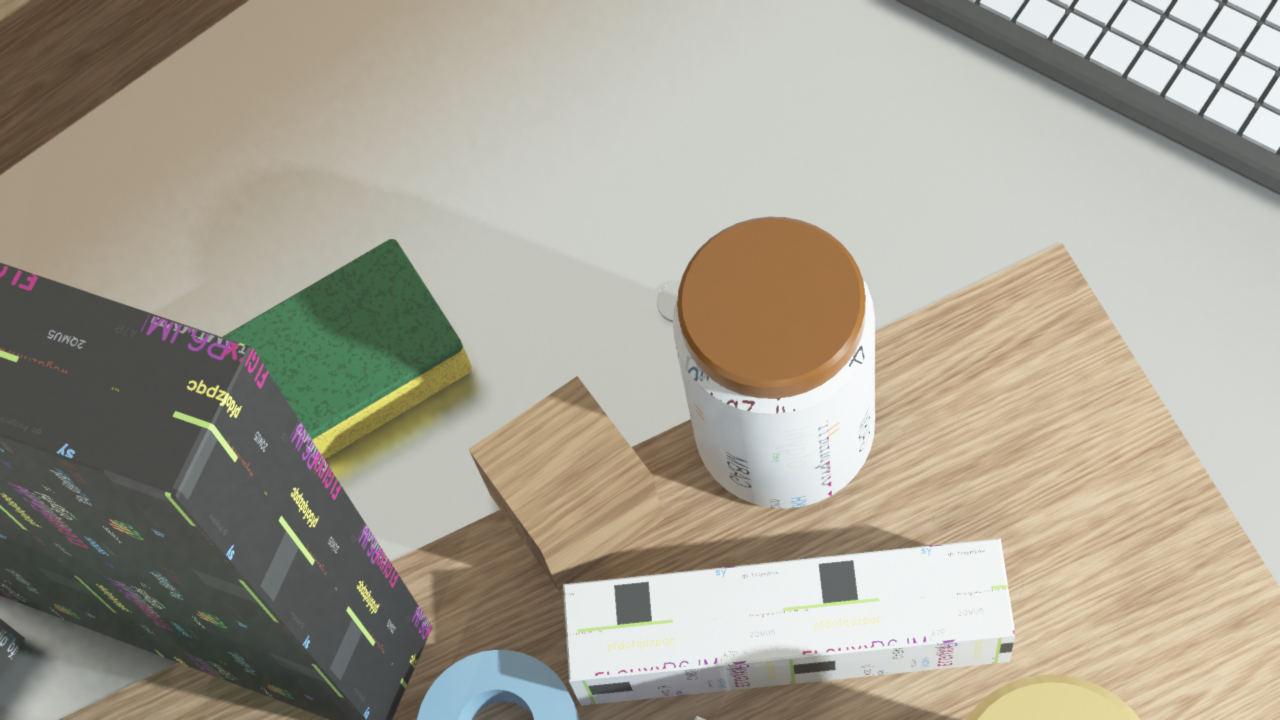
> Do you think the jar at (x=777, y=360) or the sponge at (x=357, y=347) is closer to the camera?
The jar.
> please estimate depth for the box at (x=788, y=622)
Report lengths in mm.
872 mm.
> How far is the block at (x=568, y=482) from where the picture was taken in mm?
889 mm.
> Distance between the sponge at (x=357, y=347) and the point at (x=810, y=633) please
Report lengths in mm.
236 mm.
